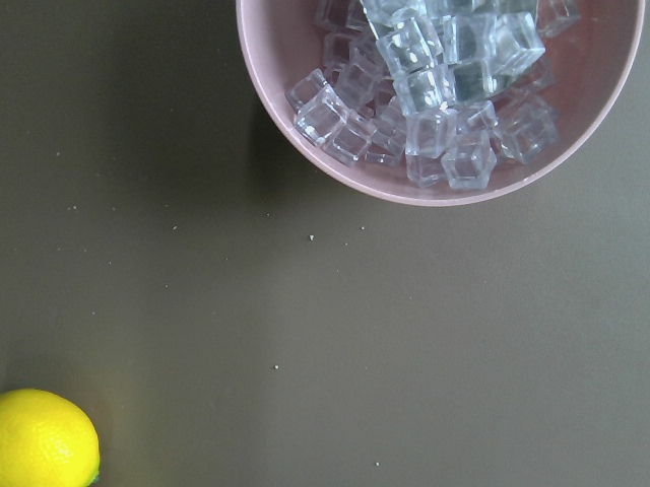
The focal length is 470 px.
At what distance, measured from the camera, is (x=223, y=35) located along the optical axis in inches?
12.81

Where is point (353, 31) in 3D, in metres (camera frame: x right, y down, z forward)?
(0.017, -0.130, 0.290)

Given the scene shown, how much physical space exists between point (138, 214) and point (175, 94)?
0.292 ft

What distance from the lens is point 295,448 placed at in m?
0.355

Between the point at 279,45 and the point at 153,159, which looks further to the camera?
the point at 153,159

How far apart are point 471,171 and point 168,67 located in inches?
8.70

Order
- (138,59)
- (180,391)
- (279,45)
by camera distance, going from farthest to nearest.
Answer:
(180,391)
(138,59)
(279,45)

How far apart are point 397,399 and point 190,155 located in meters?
0.234

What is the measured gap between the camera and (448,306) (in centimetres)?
34.2

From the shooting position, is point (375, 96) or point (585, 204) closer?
point (375, 96)

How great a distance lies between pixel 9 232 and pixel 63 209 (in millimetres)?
44

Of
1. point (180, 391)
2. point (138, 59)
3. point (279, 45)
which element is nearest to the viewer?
point (279, 45)

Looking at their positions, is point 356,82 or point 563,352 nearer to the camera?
point 356,82

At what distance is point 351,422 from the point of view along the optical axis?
0.352 m

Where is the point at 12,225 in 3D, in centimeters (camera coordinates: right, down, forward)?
(-22.8, -1.2, 34.1)

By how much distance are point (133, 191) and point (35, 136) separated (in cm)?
8.0

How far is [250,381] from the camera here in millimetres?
350

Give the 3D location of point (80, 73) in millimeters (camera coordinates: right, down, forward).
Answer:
(-172, -119, 329)

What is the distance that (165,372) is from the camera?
0.350 meters

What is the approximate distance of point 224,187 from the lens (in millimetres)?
336

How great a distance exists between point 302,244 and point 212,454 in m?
0.175

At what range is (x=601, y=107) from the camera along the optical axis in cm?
23.5

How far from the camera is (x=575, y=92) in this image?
0.261m
